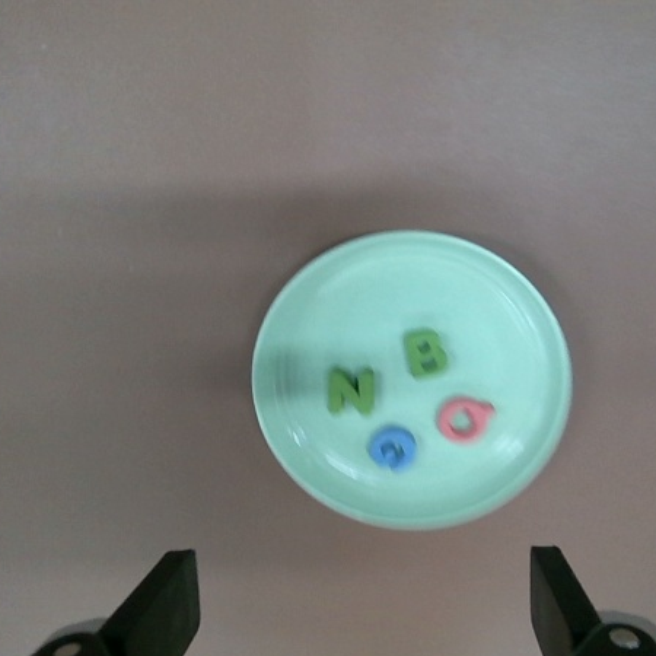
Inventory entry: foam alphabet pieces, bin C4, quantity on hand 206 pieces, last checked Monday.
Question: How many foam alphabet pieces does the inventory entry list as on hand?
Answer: 206 pieces

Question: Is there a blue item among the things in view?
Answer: Yes, there is a small blue letter-shaped piece.

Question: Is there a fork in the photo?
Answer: No, there is no fork in view.

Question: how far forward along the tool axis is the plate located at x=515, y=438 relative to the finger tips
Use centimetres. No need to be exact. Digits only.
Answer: 21

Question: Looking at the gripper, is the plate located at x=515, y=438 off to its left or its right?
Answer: right

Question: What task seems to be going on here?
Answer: Picking or placing toy letters on a plate

